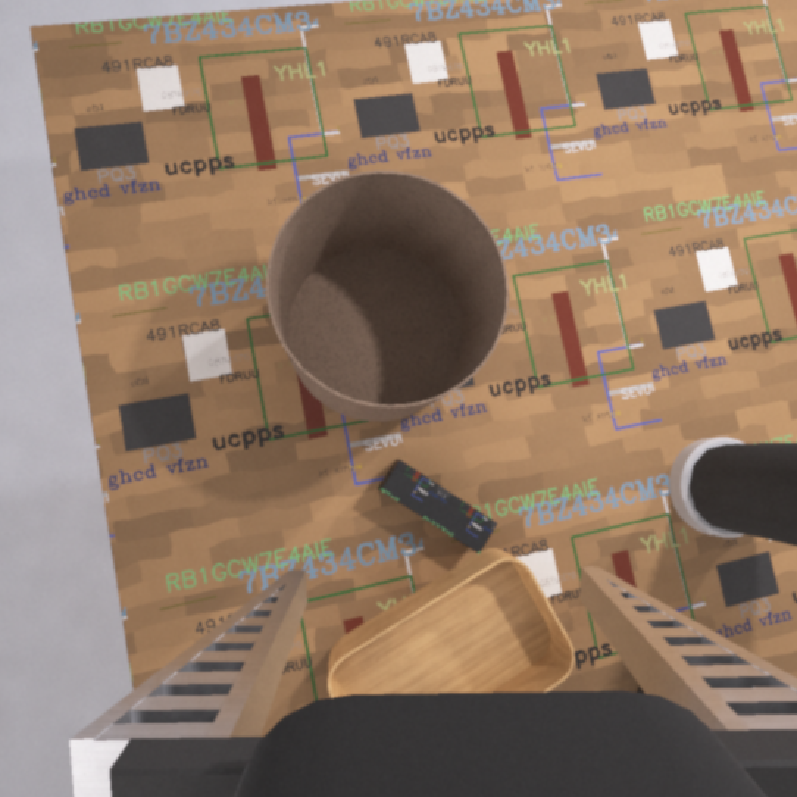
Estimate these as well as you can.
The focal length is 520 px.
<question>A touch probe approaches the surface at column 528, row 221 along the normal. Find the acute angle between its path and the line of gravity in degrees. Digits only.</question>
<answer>0</answer>
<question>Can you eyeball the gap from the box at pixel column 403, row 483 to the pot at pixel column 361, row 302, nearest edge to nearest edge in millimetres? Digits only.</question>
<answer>34</answer>
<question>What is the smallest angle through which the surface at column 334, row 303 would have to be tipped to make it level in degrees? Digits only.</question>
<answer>0</answer>
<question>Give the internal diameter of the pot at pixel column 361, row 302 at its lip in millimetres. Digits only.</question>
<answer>154</answer>
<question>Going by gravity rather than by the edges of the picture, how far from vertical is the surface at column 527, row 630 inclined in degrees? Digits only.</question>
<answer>90</answer>
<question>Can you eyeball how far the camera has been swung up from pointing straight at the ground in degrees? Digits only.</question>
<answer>9</answer>
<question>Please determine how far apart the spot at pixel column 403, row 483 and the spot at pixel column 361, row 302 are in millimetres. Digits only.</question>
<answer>163</answer>
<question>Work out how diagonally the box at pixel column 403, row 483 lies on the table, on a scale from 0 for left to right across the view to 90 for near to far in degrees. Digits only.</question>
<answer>33</answer>
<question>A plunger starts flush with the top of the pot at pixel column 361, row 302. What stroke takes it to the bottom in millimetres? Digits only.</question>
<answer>123</answer>
